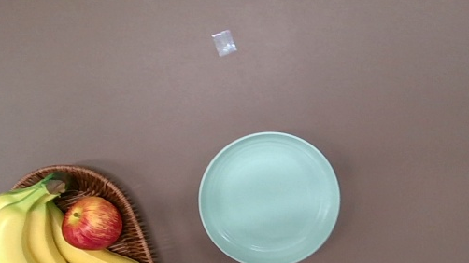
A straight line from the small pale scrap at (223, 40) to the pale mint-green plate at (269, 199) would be 23.1 centimeters long.
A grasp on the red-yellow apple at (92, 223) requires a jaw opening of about 7.6 centimeters.
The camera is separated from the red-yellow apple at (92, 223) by 47.6 centimeters.
